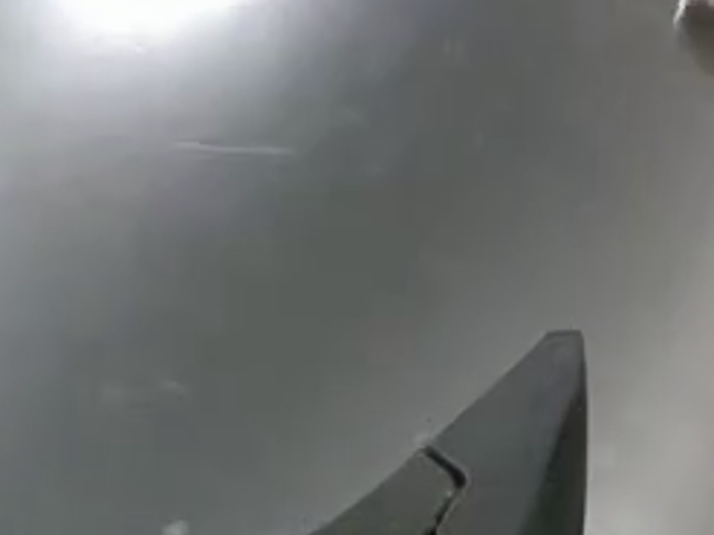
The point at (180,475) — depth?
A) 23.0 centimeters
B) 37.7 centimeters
A
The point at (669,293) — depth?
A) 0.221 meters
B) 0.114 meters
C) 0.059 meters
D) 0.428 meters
A
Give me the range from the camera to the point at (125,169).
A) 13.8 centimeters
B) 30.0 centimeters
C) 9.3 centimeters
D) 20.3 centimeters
B
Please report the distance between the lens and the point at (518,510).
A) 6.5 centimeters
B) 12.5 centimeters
A
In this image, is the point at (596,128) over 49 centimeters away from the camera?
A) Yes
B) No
B
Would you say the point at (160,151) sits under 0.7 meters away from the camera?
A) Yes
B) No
A
